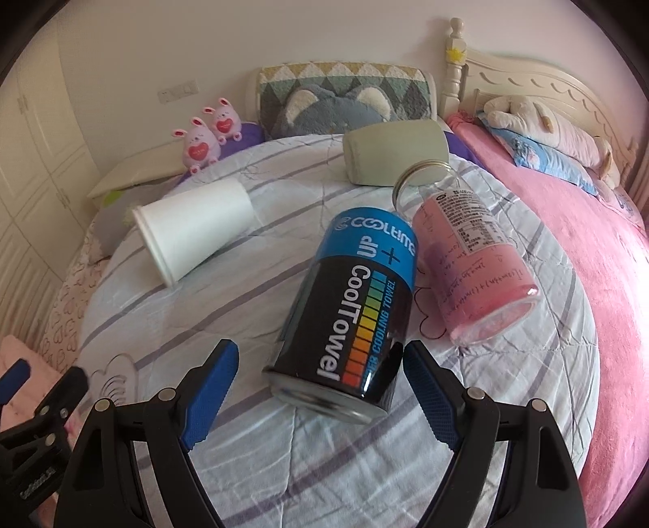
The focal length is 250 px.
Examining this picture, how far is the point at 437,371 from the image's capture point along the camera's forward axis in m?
0.084

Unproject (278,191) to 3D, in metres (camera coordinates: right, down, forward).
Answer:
(-0.045, -0.094, 0.260)

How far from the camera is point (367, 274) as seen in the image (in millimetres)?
116

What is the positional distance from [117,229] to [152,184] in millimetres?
252

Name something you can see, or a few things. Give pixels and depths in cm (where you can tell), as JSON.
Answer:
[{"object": "blue-black CoolTowel can", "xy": [357, 308], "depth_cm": 10.6}, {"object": "pink bottle", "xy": [470, 260], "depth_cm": 12.1}, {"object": "pink bedspread", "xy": [587, 243]}, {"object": "grey-green cup", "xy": [395, 154], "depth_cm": 21.6}]

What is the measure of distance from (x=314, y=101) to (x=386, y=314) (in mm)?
852

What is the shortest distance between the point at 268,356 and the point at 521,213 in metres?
0.326

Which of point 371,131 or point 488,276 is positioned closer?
point 488,276

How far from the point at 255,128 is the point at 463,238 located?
2.980 ft

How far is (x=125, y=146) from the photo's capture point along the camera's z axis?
1093 millimetres

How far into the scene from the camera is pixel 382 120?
0.703 metres

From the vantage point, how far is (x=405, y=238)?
0.138 metres

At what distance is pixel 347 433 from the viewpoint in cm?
12.2

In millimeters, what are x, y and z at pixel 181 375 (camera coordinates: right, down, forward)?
(-94, 67, 143)

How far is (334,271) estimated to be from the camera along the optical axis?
4.69 inches

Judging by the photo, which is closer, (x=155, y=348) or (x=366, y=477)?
(x=366, y=477)

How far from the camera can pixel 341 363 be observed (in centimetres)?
9.2

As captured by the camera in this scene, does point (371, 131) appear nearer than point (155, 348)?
No
